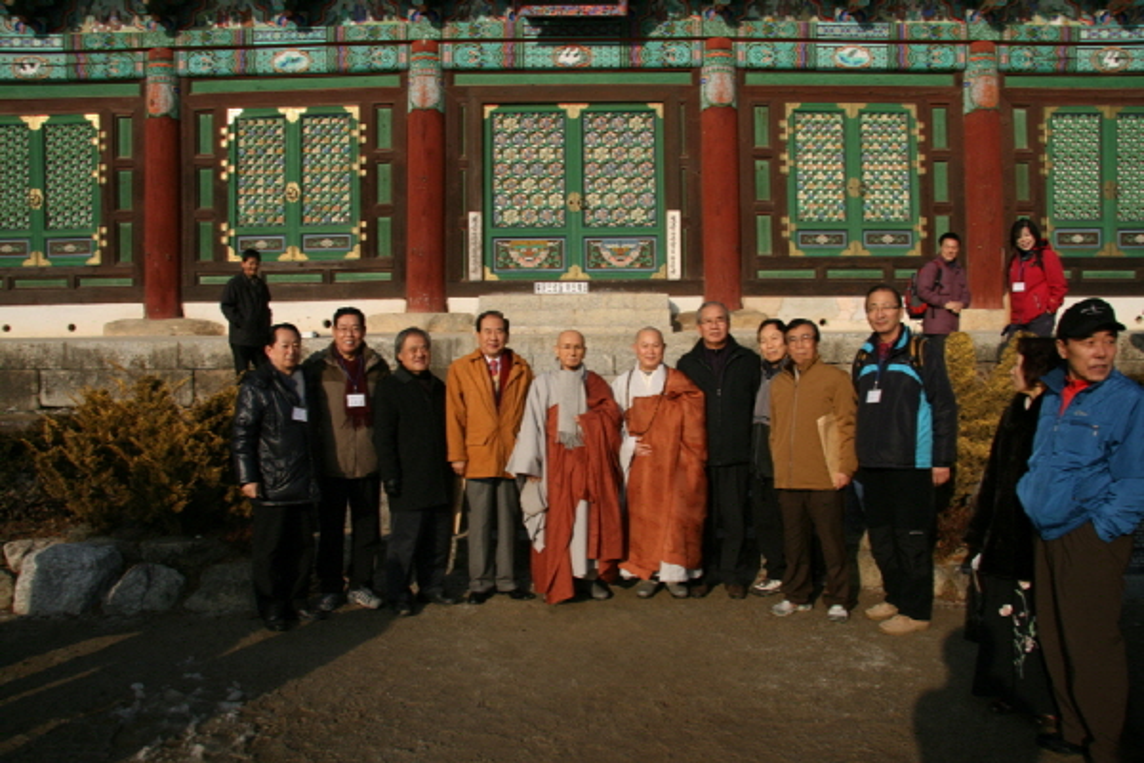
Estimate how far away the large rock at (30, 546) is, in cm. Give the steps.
Opposite edges: (11, 572), (60, 538)
Actual size ≈ 37.5 cm
Apparent size = √((60 - 11)² + (572 - 538)²) = 60 px
Focal length ≈ 820 px
Distance = focal length × actual size / apparent size = 820 × 37.5 / 60 = 512.5 cm
